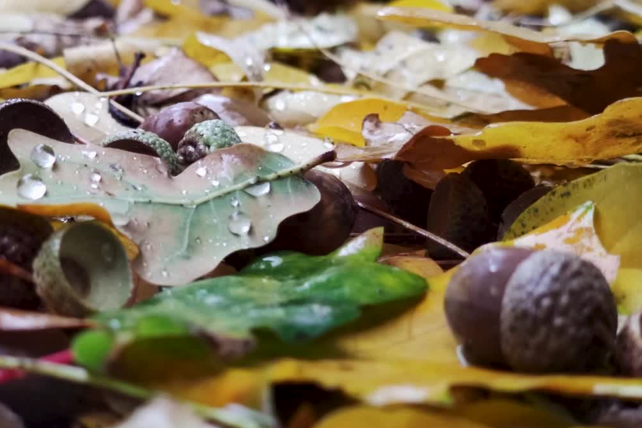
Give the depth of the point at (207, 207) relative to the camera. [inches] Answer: Looks like 6.6 inches.
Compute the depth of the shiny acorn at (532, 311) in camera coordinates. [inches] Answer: Maybe 5.5 inches.
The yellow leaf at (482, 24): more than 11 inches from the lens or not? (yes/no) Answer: No
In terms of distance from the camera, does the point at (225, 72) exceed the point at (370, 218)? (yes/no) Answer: Yes
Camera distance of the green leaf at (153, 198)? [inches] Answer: Estimated at 6.5 inches.
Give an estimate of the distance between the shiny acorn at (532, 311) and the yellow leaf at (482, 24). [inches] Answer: They're about 3.6 inches apart.
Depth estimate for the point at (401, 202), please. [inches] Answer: The point at (401, 202) sits about 7.6 inches away.
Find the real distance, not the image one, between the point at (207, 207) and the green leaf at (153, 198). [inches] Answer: Just about 0.3 inches.
